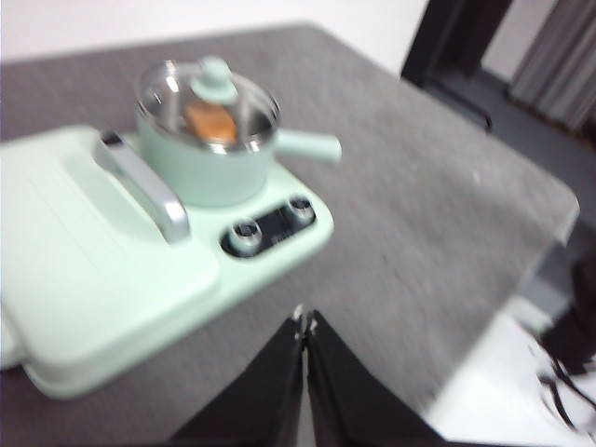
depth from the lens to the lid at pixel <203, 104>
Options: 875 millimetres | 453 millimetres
453 millimetres
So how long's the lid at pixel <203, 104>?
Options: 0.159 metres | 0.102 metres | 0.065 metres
0.159 metres
